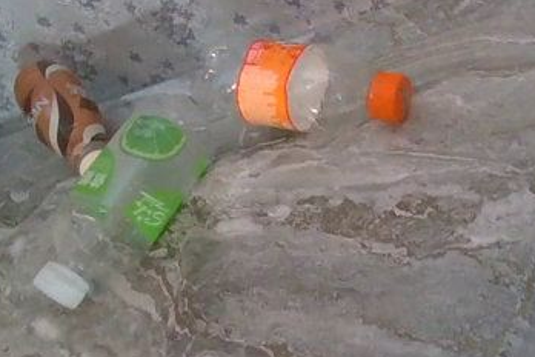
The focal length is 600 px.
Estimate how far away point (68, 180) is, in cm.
52.5
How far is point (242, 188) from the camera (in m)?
0.421
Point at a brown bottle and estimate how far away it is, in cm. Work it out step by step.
Location: (49, 94)
Endpoints: (36, 131), (87, 97)
Apparent size = sqrt((87 - 36)^2 + (131 - 97)^2) = 61 px
Actual size: about 5.1 cm
Distance = focal length * actual size / apparent size = 600 * 5.1 / 61 = 50.2 cm
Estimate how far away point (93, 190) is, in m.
0.393
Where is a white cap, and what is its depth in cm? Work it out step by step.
Location: (56, 280)
Endpoints: (40, 269), (82, 299)
Apparent size = sqrt((82 - 40)^2 + (299 - 269)^2) = 52 px
Actual size: about 3.3 cm
Distance = focal length * actual size / apparent size = 600 * 3.3 / 52 = 38.1 cm
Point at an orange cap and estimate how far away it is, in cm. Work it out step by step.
Location: (391, 88)
Endpoints: (390, 73), (390, 122)
Apparent size = 122 - 73 = 49 px
Actual size: about 3.0 cm
Distance = focal length * actual size / apparent size = 600 * 3.0 / 49 = 36.7 cm
